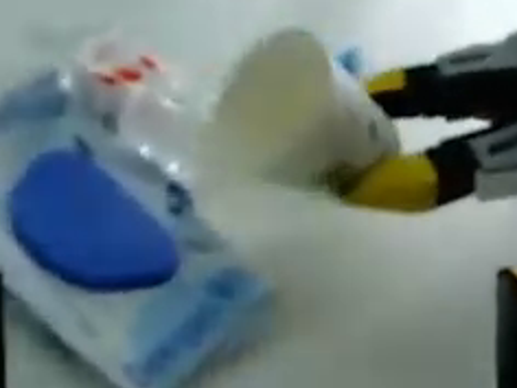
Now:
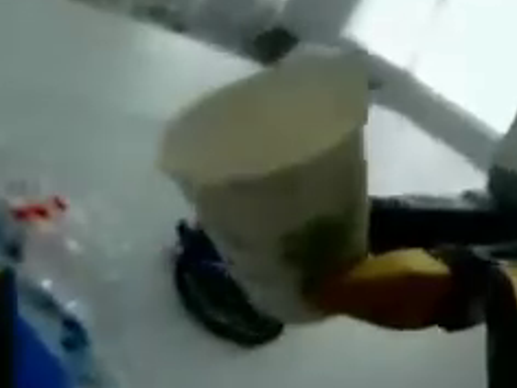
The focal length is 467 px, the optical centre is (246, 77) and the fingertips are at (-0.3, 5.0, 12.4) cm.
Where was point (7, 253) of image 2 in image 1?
[100, 124]
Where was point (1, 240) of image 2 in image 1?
[92, 113]
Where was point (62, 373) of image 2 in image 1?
[170, 242]
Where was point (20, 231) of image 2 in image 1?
[112, 99]
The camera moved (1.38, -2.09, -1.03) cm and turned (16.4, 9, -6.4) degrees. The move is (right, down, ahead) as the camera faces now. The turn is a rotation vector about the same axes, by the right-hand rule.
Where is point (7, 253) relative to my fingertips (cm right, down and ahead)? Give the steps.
In image 1: (100, 124)
Lens distortion: too large to triangulate
Depth ≈ 27.6 cm
Right of the camera ≈ -16.6 cm
Down from the camera ≈ 12.2 cm
Offset = (right, down, depth) − fingertips = (-16.6, 12.2, 27.6) − (-0.3, 5.0, 12.4) = (-16.3, 7.2, 15.2) cm
Between the fingers? no
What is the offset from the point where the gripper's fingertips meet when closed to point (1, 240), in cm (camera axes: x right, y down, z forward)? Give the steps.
In image 1: (92, 113)
Lens distortion: too large to triangulate
Depth ≈ 27.8 cm
Right of the camera ≈ -17.1 cm
Down from the camera ≈ 11.3 cm
Offset = (right, down, depth) − fingertips = (-17.1, 11.3, 27.8) − (-0.3, 5.0, 12.4) = (-16.8, 6.3, 15.4) cm
Between the fingers? no
